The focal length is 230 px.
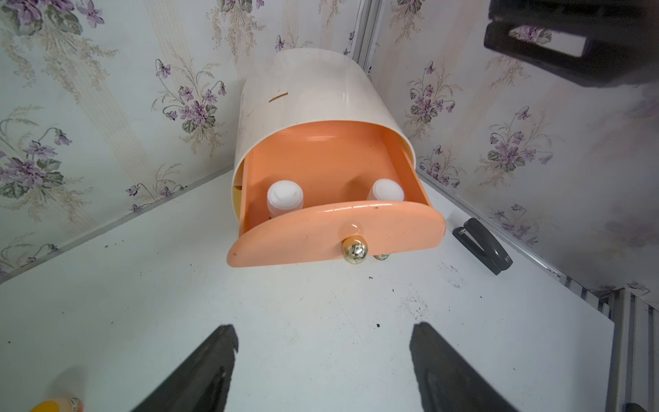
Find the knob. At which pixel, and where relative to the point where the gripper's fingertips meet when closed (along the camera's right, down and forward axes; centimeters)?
(354, 249), offset (2.4, -1.4, 9.7)

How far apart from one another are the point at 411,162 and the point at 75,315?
48.3 centimetres

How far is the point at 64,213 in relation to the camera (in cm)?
34.5

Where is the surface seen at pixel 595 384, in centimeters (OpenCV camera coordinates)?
(41.6, 26.2, 35.5)

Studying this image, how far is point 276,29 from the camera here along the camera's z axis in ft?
1.43

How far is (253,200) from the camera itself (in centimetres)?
23.8

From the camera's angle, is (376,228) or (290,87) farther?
(290,87)

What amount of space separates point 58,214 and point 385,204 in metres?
0.47

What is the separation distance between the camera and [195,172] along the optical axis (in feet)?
1.58

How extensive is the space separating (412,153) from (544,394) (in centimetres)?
39.2

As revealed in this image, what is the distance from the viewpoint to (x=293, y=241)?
185 mm

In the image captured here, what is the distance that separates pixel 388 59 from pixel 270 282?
0.57 m

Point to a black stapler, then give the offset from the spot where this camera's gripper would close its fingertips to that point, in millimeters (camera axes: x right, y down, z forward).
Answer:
[481,244], offset (301, 25, 349)

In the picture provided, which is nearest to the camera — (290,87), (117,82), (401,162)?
(290,87)

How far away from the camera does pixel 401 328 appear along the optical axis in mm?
363

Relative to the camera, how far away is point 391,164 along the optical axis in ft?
1.00

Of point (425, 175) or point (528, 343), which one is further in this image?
point (425, 175)

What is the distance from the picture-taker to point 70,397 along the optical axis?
268mm

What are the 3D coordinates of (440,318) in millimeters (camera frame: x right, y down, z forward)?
(190, 178, 380)
